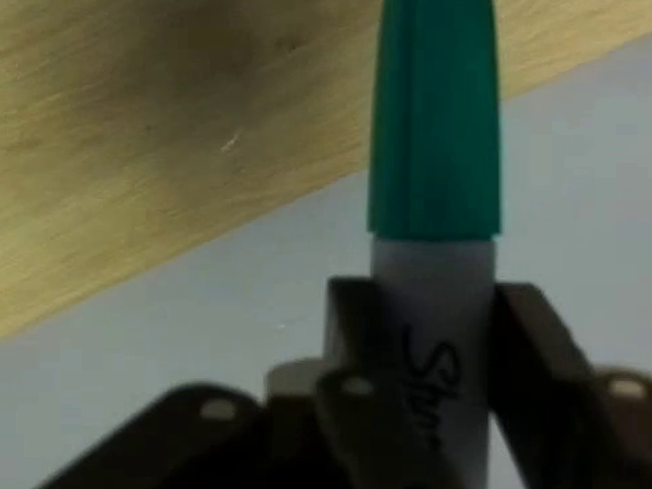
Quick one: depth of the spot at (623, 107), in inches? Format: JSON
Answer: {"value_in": 32.1}
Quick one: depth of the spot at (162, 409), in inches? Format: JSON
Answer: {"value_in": 4.6}
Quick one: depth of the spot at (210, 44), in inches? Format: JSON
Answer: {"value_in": 16.1}
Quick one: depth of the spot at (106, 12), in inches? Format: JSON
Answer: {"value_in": 15.0}
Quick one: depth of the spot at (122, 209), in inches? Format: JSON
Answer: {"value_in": 17.7}
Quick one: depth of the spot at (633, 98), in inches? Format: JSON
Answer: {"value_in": 32.2}
